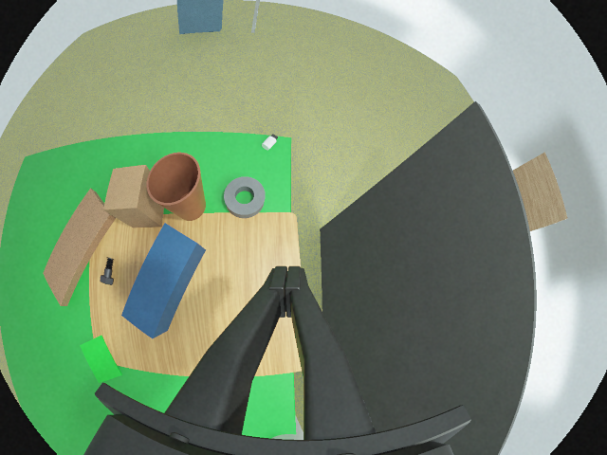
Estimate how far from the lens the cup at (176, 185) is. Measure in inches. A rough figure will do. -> I'd estimate 11 inches.
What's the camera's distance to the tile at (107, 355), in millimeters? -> Approximately 200 millimeters.
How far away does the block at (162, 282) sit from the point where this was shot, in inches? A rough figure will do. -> It's about 9 inches away.
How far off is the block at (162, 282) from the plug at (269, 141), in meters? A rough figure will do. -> That's roughly 0.31 meters.
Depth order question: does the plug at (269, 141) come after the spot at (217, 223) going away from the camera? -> Yep.
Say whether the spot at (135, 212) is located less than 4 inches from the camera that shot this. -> Nope.
